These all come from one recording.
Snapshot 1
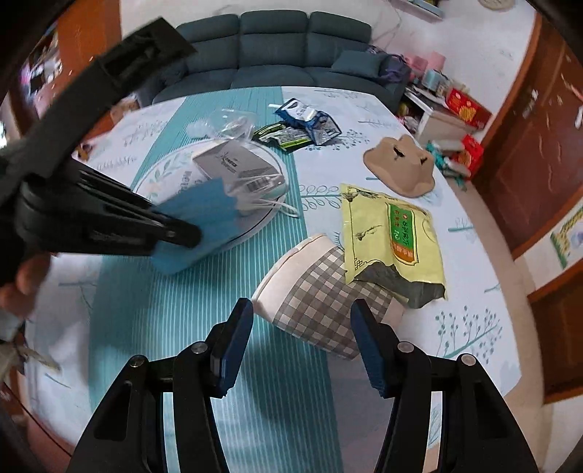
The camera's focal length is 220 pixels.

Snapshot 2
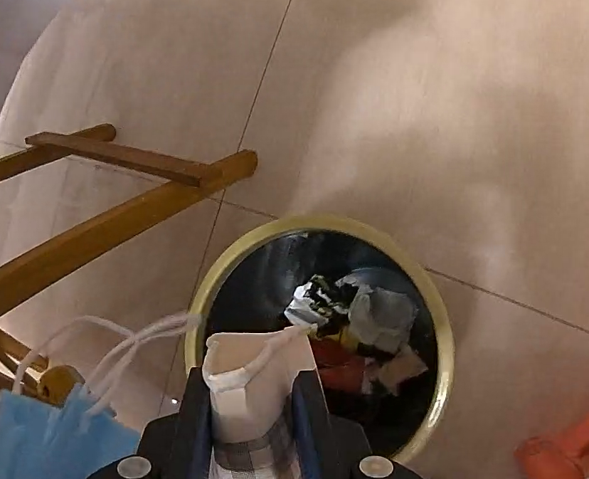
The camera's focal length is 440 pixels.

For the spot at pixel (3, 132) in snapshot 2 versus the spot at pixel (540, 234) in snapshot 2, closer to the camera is the spot at pixel (540, 234) in snapshot 2.
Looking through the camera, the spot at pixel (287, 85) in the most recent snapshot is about 729 millimetres away.
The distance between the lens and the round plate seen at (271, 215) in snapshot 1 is 243 millimetres.
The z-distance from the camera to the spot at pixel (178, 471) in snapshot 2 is 74 millimetres.
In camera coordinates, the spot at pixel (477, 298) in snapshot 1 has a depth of 211 millimetres.
